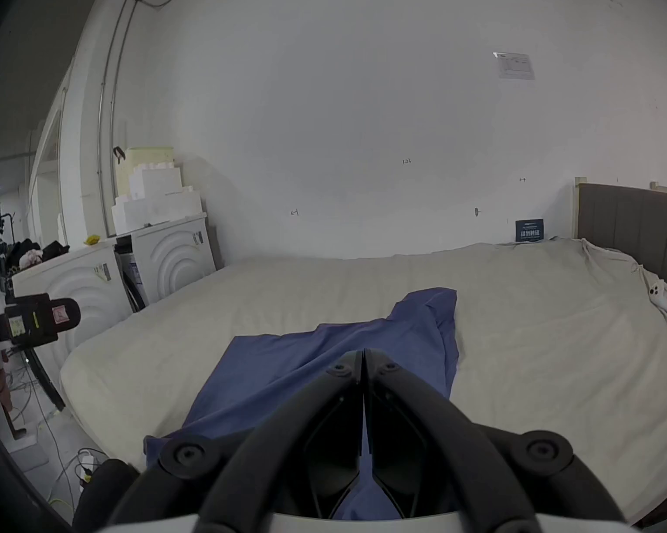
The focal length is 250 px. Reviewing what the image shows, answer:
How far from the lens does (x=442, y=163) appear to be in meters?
1.069

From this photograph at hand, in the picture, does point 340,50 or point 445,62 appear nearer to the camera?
point 445,62

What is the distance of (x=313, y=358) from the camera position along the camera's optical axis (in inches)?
21.24

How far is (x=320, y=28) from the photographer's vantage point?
97.7 centimetres

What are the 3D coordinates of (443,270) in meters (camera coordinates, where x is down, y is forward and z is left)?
(0.021, 0.891, -0.422)

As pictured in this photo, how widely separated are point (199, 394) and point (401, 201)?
1152 millimetres

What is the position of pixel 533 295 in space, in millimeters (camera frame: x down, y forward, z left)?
(99, 560, -574)

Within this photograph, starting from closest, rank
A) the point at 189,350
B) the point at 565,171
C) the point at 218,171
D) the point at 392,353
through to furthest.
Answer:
the point at 392,353 → the point at 189,350 → the point at 565,171 → the point at 218,171

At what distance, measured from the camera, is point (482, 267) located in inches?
33.01

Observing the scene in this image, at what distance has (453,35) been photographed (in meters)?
0.794

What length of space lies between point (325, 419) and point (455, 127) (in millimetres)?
1316

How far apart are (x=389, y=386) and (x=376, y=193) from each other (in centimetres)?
123.2

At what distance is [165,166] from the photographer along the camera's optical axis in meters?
1.176

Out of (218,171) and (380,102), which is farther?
(218,171)

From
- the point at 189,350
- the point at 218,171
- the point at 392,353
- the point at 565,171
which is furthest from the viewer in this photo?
the point at 218,171

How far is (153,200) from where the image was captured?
1.104m

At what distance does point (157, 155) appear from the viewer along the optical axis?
1.240 m

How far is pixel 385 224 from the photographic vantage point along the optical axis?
125.6 centimetres

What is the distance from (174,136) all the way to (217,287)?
4.356 ft

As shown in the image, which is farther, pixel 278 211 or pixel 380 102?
pixel 278 211

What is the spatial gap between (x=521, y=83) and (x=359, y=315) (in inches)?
54.94

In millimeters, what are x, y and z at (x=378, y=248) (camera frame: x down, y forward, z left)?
(-94, 1308, -239)

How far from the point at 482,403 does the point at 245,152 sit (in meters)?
1.592
